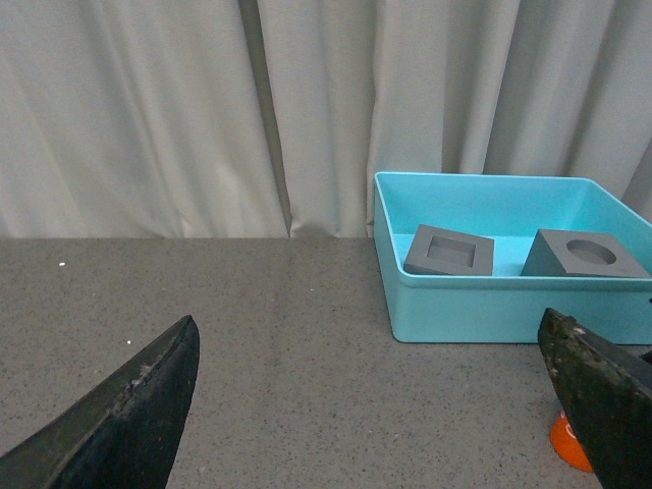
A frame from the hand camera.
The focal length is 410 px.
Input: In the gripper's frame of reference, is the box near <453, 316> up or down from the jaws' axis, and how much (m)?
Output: down: 0.202
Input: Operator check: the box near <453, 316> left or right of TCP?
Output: right
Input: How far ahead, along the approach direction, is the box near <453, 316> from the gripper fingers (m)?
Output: 0.251
